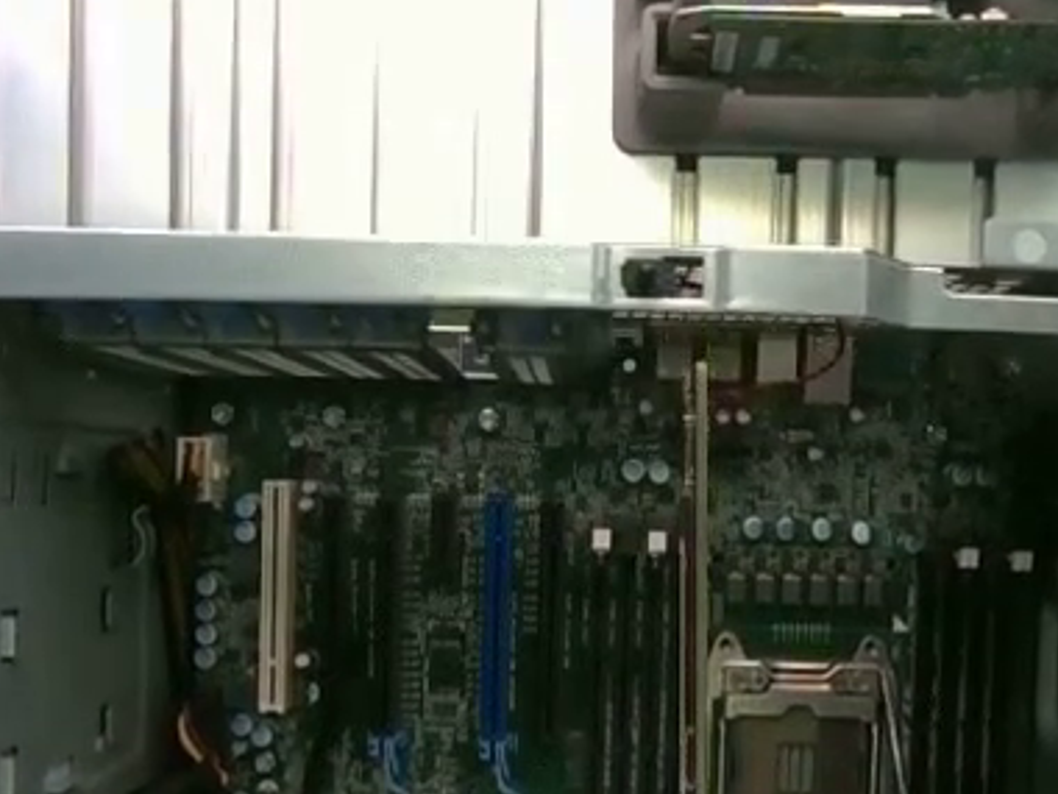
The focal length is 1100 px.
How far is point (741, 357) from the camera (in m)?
0.40
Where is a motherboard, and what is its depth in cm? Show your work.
Pixel: (708, 578)
Edges: (204, 694), (1032, 600)
Apparent size = √((1032 - 204)² + (694 - 600)²) = 833 px
Actual size ≈ 31.5 cm
Depth = focal length × actual size / apparent size = 1100 × 31.5 / 833 = 41.6 cm
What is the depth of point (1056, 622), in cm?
41.2
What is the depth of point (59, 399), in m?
0.32
